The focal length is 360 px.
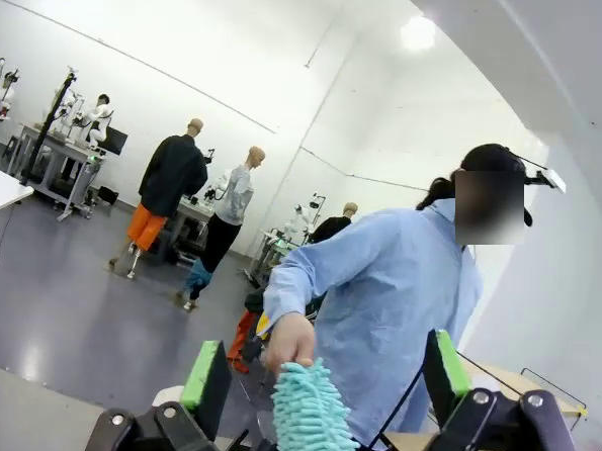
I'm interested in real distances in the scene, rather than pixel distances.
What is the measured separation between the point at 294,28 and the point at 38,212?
496.8 centimetres

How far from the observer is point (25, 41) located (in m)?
4.59

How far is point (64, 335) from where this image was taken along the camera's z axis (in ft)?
6.53

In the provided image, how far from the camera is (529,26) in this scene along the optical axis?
1389 mm

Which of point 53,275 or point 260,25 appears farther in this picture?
point 260,25

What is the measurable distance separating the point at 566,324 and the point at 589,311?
47.0cm

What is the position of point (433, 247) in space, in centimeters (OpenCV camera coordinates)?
(30.9, 4.9, 81.2)

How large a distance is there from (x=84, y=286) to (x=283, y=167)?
4.20 metres

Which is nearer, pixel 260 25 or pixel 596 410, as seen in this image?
pixel 596 410

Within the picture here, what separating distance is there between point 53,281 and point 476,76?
5607 mm

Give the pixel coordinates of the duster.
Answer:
(308,420)

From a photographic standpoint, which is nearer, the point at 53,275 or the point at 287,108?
the point at 53,275

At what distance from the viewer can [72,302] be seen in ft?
7.87

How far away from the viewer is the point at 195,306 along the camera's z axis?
3.56 m

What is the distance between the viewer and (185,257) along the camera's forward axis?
15.073 feet

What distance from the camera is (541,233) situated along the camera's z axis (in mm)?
2100

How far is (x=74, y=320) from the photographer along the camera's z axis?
2.22 m

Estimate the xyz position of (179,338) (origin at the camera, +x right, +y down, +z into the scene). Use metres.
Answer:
(-1.007, 0.923, 2.804)
